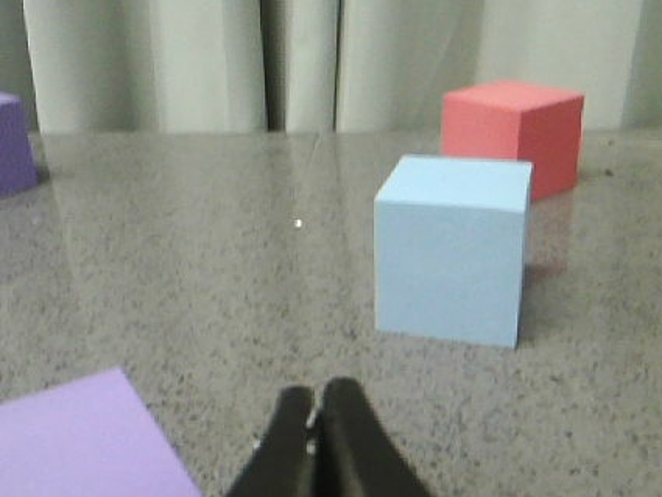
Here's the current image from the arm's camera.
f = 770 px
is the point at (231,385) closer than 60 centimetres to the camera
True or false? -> true
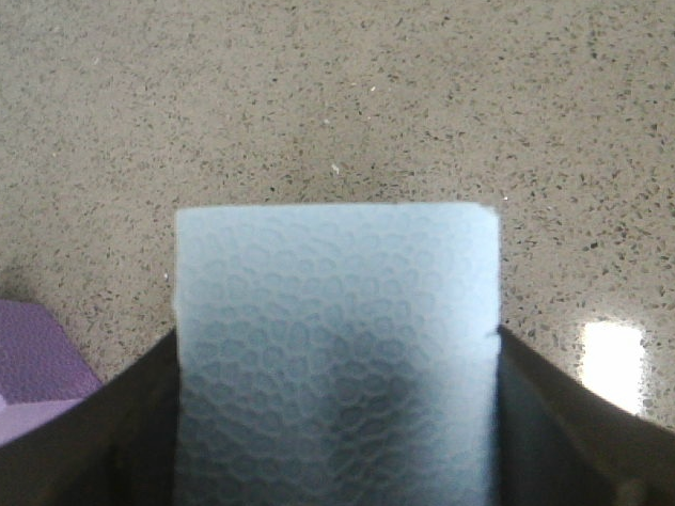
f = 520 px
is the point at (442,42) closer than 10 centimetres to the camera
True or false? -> false
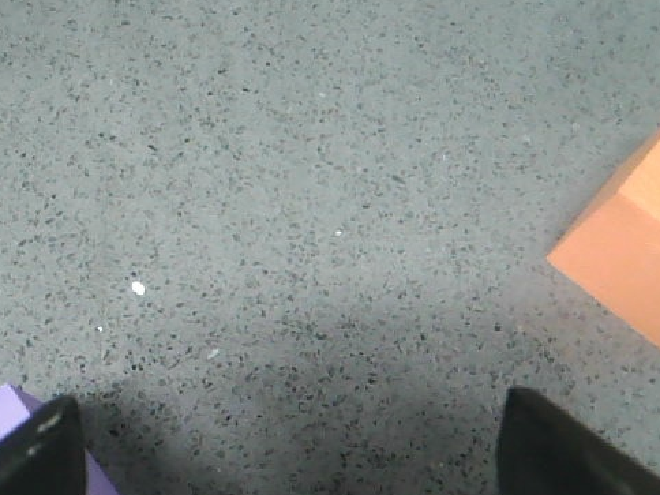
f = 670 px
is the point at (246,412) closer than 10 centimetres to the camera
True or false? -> false
